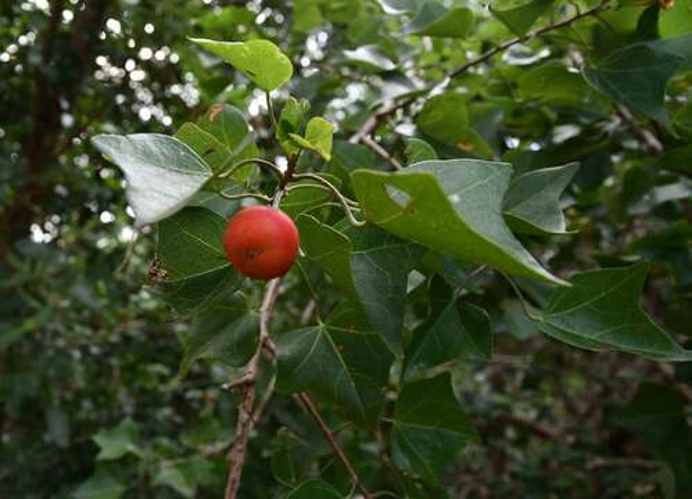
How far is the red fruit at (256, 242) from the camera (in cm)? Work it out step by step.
Endpoints: (223, 242), (299, 242)
Physical size ≈ 2.1 cm
Apparent size = 299 − 223 = 76 px
Focal length ≈ 530 px
Depth = focal length × physical size / apparent size = 530 × 2.1 / 76 = 14.6 cm
